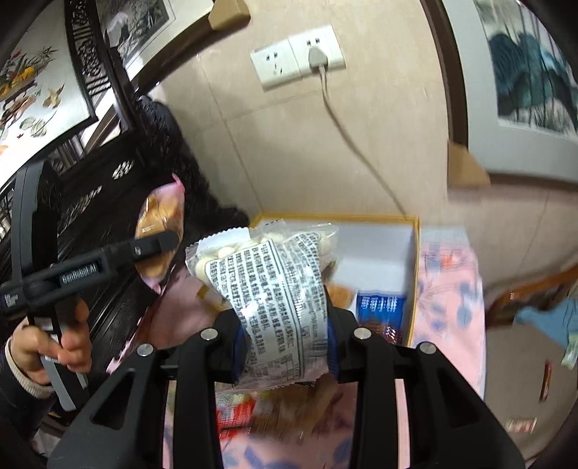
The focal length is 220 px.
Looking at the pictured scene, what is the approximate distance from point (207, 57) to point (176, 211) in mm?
428

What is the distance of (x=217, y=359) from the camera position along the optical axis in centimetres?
6.7

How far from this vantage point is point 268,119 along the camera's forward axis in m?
0.426

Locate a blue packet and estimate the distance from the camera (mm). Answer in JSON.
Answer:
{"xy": [381, 307], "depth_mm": 324}

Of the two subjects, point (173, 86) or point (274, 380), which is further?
point (173, 86)

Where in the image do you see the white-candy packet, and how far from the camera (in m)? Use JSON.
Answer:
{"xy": [275, 289], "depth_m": 0.093}

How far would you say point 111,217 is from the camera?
406 millimetres

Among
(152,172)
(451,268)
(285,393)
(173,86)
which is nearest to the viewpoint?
(285,393)

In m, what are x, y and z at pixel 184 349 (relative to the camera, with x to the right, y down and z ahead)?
(-0.037, 0.040, 0.066)

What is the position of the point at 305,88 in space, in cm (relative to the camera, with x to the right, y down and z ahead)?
(3.5, -28.1, 35.2)

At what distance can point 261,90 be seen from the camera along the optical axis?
0.382 m

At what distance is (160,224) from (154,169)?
0.466m

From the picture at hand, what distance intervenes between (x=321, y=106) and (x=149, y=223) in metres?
0.365

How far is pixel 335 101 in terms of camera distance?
35.4 cm

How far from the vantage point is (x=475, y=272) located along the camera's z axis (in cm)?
30.7

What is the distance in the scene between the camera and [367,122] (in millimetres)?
359

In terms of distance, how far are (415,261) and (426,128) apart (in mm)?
254

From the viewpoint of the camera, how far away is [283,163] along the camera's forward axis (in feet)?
1.615

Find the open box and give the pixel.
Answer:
(414,260)

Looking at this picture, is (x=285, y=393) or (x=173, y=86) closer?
(x=285, y=393)
